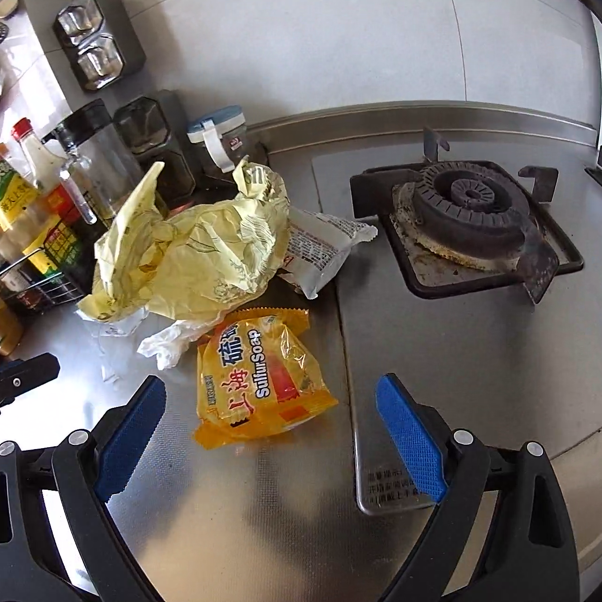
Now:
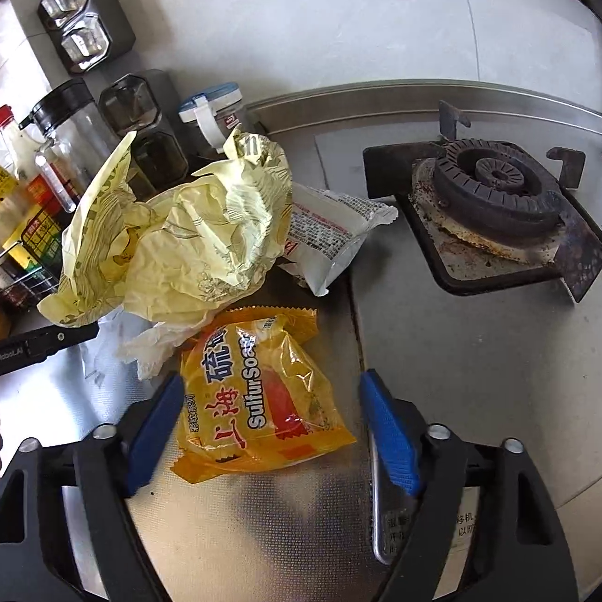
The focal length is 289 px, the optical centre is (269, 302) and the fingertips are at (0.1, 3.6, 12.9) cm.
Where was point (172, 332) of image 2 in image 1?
[190, 329]
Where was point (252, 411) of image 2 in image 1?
[259, 385]
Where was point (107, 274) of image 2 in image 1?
[134, 279]
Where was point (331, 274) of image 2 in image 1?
[321, 282]
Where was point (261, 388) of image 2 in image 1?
[265, 368]
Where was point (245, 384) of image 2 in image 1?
[253, 366]
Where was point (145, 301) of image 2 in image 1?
[168, 303]
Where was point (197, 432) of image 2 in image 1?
[214, 405]
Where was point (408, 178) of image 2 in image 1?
[390, 200]
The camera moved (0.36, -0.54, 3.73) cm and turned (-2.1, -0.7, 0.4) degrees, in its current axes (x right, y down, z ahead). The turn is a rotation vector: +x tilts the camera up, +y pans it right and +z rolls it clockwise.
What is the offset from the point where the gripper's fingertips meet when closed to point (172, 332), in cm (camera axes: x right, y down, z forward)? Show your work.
Same point in image 1: (190, 329)
Lens distortion: too large to triangulate
Depth by eye ~ 16.1 cm
Right of the camera ~ -5.6 cm
Down from the camera ~ 1.8 cm
From the fingertips = (right, down, depth) - fingertips = (-5.6, 1.8, 16.1) - (0.1, 3.6, 12.9) = (-5.7, -1.8, 3.2) cm
Between the fingers? no
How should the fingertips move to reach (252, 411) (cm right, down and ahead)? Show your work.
Same point in image 1: (259, 385)
Lens distortion: small
With the camera's turn undone = (259, 385) rotated by (2.1, 0.7, -0.4) degrees = (263, 374)
Disparity in y = 374 - 411 = -37 px
Pixels from centre = 374 - 302 = 72 px
Depth = (focal length * move down - pixels from centre * move ahead) / disparity = (289 * (-0.54) - 72 * 3.73) / (-37) = (-156.06 - 268.56) / (-37) = -424.62 / (-37) = 11.5 cm
Right of the camera ~ -0.7 cm
Down from the camera ~ 4.6 cm
From the fingertips = (right, down, depth) - fingertips = (-0.7, 4.6, 11.5) - (0.1, 3.6, 12.9) = (-0.8, 1.0, -1.4) cm
Between the fingers? yes
